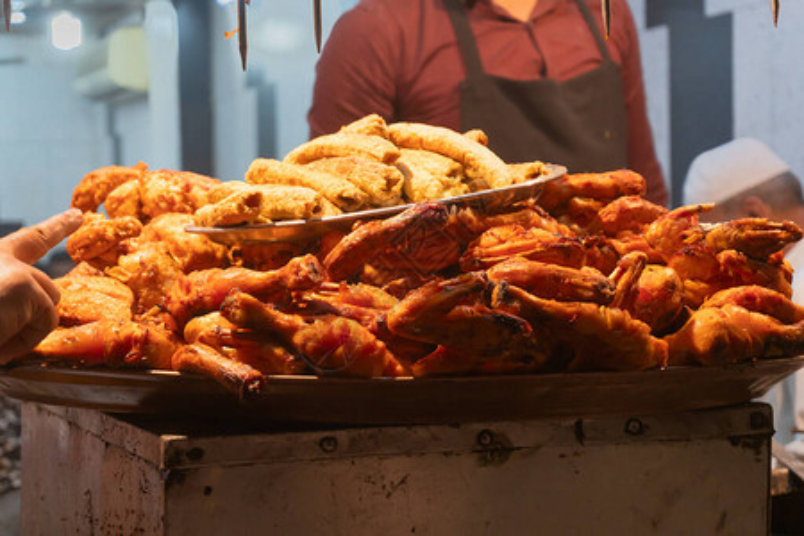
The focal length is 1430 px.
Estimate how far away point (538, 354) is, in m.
1.403
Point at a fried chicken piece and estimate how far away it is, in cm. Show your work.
Position in the image: (317, 338)
Opposite edges: (224, 304), (401, 370)
Apparent size = √((401 - 224)² + (370 - 304)²) = 189 px
Real size ≈ 18.3 cm
Depth = focal length · real size / apparent size = 1430 · 18.3 / 189 = 138.5 cm
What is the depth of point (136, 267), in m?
1.642
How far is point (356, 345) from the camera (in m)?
1.380
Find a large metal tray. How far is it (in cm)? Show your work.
Position in the image: (374, 215)
Opposite edges: (184, 229), (563, 172)
Apparent size = √((563 - 184)² + (229 - 172)²) = 383 px
Real size ≈ 42.1 cm
Depth = focal length · real size / apparent size = 1430 · 42.1 / 383 = 157.2 cm
